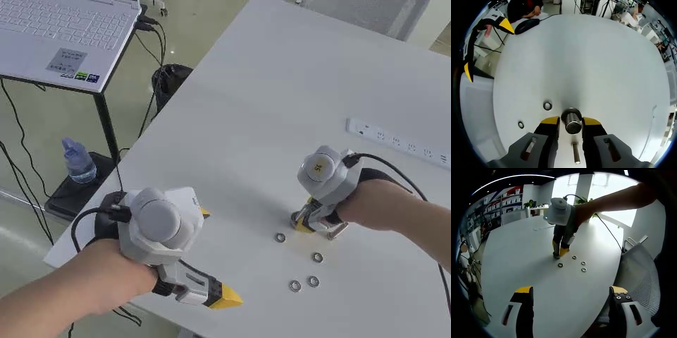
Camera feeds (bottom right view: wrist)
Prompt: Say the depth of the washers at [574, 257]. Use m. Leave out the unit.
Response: 0.323

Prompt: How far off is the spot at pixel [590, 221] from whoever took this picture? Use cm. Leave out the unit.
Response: 107.5

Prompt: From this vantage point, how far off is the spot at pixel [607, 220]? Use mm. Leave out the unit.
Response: 2065

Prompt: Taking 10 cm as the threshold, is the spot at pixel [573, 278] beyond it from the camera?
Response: yes

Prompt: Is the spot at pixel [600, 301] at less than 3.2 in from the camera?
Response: no

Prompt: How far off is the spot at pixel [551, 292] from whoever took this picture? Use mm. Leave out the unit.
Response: 187

